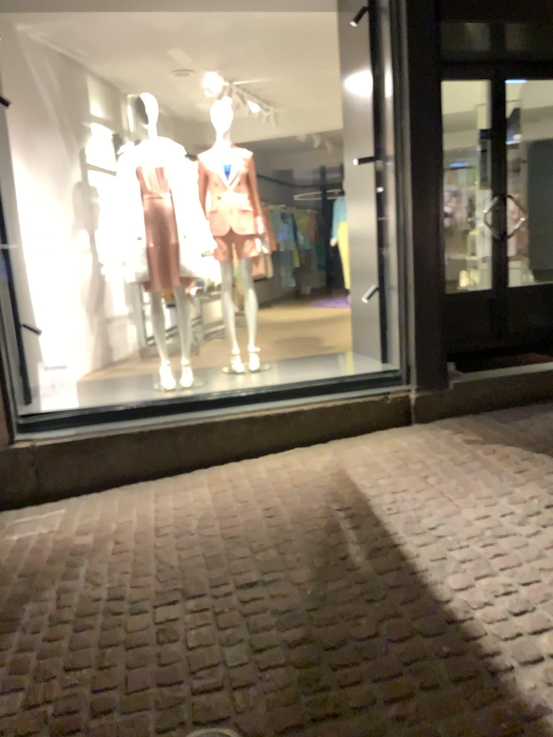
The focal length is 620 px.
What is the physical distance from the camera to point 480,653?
1913 mm

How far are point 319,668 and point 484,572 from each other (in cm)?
77

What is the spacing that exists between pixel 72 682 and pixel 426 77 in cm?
368

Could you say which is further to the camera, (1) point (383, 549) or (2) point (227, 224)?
(2) point (227, 224)

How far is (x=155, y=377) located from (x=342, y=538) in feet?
6.18

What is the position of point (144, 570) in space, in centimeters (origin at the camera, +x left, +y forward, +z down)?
(57, 270, 92)

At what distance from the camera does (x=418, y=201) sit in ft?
12.9

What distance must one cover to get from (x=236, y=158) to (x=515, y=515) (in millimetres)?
3061

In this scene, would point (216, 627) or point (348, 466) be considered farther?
point (348, 466)

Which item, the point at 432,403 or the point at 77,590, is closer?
the point at 77,590

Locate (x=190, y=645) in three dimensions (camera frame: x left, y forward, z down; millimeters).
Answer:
(296, 2152, 990)

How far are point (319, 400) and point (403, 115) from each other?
1878 millimetres

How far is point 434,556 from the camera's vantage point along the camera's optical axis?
250 cm

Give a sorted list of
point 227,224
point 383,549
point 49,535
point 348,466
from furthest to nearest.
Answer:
point 227,224 → point 348,466 → point 49,535 → point 383,549

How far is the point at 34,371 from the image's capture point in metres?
3.87

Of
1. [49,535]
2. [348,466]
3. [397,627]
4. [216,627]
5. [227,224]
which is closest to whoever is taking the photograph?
[397,627]

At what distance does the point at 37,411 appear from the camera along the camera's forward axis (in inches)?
147

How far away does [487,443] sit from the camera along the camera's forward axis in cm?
359

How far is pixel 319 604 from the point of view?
228 centimetres

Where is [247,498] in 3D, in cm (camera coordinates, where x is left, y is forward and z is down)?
(15, 330, 73)

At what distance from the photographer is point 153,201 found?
3.94 meters

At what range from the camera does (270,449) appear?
391 centimetres

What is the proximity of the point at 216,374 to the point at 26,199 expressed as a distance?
181cm
